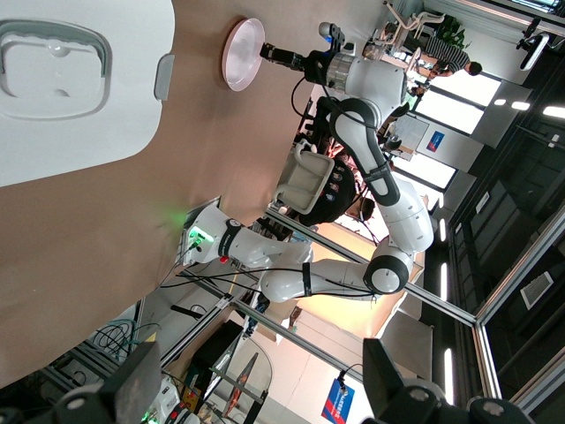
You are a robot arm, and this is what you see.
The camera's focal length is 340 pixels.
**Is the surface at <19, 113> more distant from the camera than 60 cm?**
No.

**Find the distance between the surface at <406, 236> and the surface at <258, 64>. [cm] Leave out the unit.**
63

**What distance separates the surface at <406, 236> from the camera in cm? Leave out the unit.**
80

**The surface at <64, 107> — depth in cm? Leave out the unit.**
37

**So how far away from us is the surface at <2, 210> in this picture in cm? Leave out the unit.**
51

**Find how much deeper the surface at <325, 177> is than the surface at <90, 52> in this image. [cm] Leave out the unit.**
193

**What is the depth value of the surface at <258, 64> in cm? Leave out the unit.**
98

